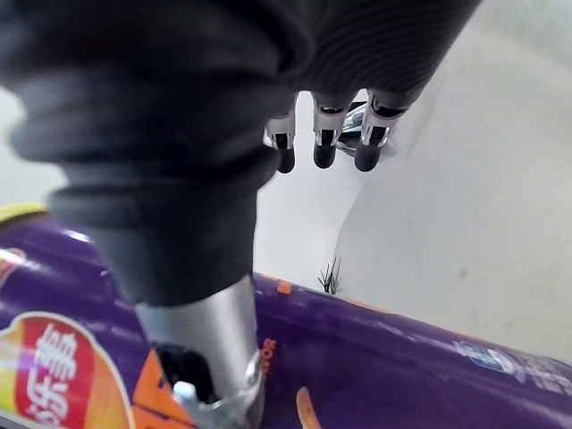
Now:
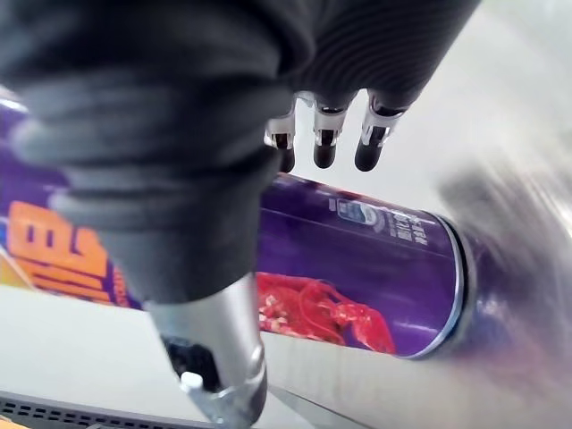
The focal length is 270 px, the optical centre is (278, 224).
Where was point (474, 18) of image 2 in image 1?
[562, 103]
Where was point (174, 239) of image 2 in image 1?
on the gripper
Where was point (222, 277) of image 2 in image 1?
on the gripper
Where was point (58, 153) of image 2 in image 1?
on the gripper
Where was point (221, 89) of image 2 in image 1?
on the gripper
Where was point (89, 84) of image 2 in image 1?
on the gripper
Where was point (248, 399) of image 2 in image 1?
on the gripper
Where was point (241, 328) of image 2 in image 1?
on the gripper
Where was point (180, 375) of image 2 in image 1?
on the gripper
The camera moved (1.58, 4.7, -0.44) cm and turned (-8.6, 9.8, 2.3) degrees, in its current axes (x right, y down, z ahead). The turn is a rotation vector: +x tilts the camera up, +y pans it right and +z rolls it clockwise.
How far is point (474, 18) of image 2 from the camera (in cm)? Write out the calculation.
In image 1: (562, 103)
Lens distortion: too large to triangulate
Depth ≈ 26.1 cm
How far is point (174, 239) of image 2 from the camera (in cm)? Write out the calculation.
In image 1: it moves with the camera, so can't triangulate
Depth ≈ 6.1 cm
